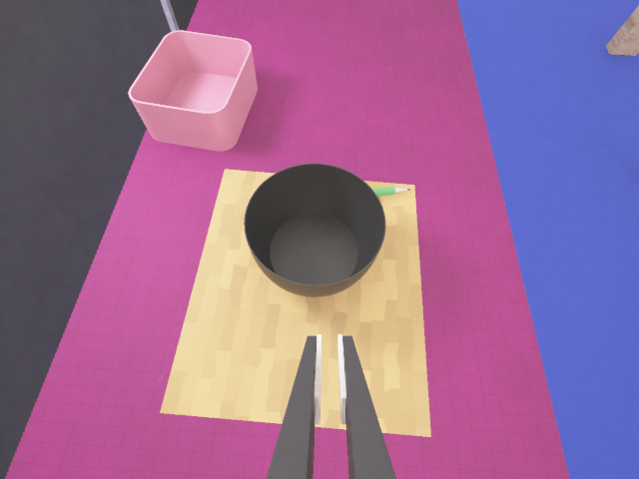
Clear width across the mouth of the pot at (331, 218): 137 millimetres
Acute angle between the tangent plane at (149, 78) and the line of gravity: 0°
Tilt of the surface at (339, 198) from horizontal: 75°
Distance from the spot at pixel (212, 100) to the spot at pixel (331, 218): 273 millimetres
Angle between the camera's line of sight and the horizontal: 63°
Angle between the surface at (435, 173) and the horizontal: 0°
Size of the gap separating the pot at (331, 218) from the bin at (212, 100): 128 millimetres
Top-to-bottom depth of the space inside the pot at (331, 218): 73 millimetres
